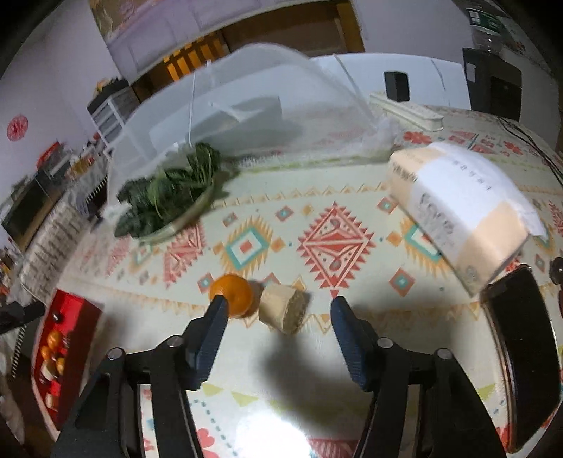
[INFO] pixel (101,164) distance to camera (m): 1.150
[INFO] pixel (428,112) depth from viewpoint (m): 0.270
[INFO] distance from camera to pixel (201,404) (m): 0.131
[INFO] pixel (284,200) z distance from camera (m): 0.256
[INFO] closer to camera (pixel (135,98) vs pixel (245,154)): pixel (245,154)
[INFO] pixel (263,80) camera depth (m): 0.278
